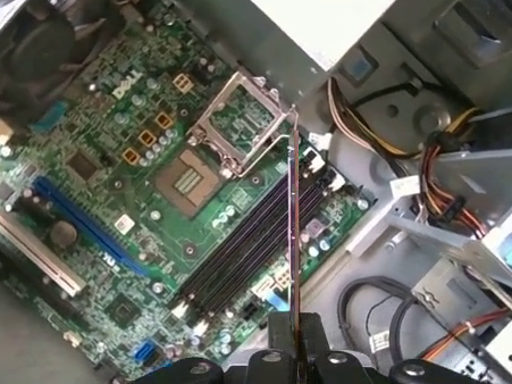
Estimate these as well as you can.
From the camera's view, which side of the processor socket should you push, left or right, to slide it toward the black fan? right
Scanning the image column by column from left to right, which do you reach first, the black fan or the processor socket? the black fan
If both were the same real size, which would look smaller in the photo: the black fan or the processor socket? the processor socket
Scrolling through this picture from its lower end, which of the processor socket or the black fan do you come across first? the processor socket
